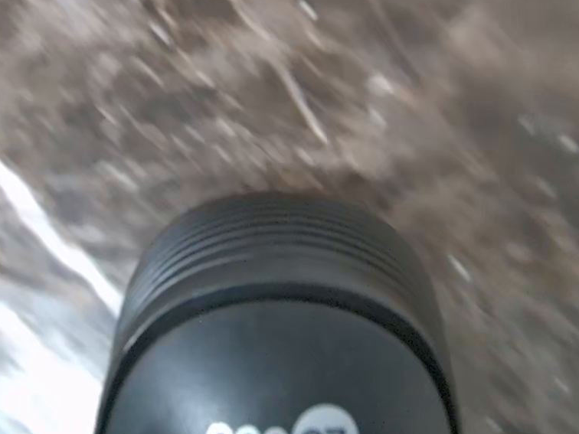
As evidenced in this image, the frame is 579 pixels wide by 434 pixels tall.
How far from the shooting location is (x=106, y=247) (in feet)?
0.330

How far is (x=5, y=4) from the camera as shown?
0.098 m

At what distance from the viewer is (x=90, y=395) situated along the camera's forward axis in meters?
0.101

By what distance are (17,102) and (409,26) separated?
3.13 inches

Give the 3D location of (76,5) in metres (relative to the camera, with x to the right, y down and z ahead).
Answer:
(-0.043, -0.039, 0.099)

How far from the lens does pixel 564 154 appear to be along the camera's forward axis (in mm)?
106

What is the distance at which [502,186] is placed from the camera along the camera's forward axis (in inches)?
4.15

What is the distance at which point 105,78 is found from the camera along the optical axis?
0.100m

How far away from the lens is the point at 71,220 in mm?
100

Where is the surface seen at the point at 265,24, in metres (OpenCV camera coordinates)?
(-0.005, -0.036, 0.102)

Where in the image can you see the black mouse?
(273, 432)

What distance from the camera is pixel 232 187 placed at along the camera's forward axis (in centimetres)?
10.2

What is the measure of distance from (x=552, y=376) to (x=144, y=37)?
0.103 m

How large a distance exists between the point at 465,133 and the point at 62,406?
0.309 feet
